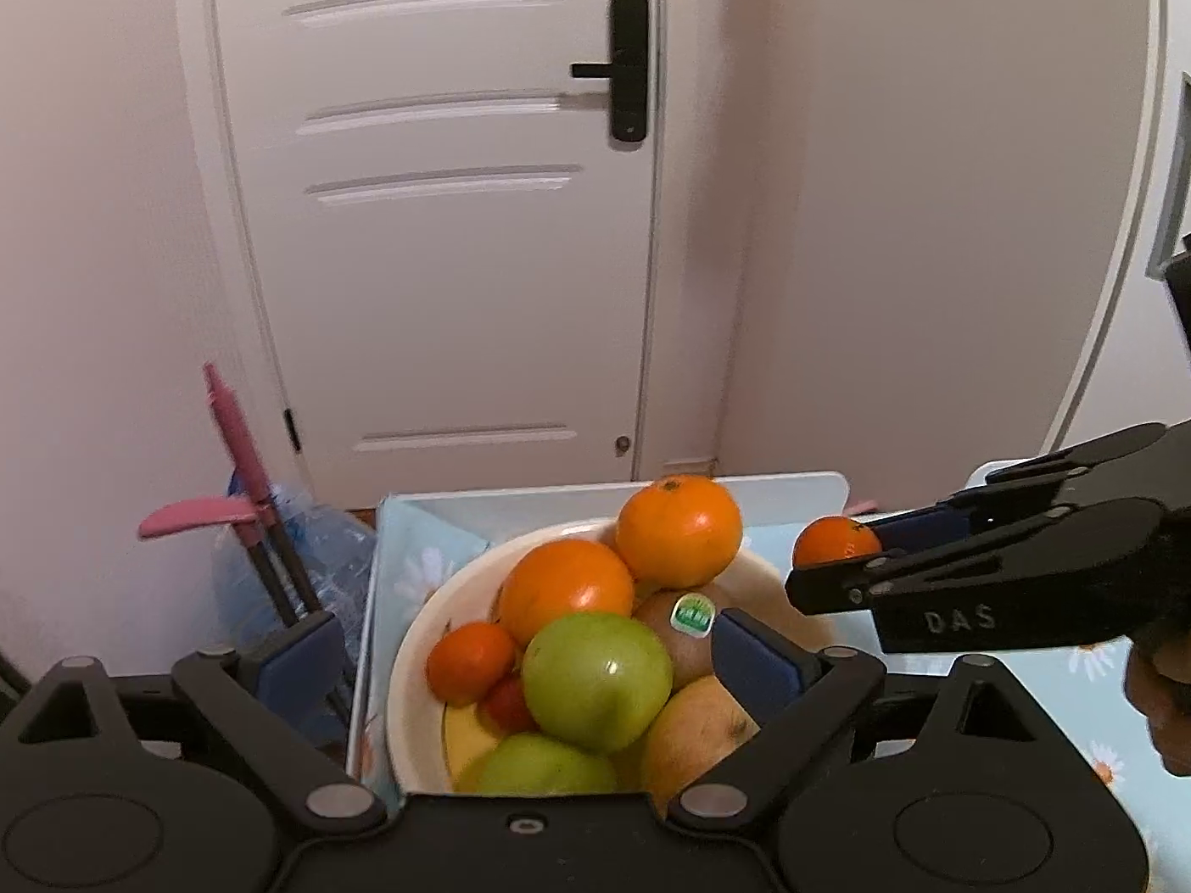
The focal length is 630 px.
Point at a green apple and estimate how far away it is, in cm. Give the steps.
Location: (596, 681)
Opposite edges: (528, 646), (659, 712)
Apparent size = sqrt((659 - 528)^2 + (712 - 646)^2) = 147 px
Real size ≈ 5.3 cm
Distance from the camera = focal length * real size / apparent size = 630 * 5.3 / 147 = 22.7 cm
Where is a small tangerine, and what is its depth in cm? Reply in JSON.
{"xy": [469, 661], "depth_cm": 25.3}
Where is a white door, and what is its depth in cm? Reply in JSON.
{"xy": [450, 227], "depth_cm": 108.5}
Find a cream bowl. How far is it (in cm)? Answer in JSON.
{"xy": [416, 626], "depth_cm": 27.3}
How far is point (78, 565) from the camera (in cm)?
62.5
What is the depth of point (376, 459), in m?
1.410
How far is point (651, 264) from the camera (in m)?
1.153
